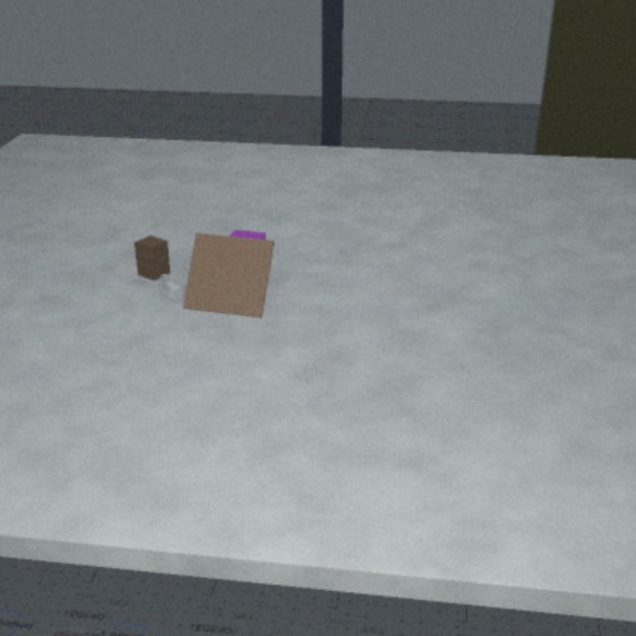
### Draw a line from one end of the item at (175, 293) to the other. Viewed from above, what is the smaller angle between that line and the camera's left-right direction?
Roughly 66 deg

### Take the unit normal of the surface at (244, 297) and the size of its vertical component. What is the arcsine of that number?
Roughly 39 deg

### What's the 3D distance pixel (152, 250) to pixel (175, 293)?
Roughly 83 mm

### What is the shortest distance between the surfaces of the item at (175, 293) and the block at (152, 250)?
Roughly 16 mm

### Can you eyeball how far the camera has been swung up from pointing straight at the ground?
Roughly 62 deg

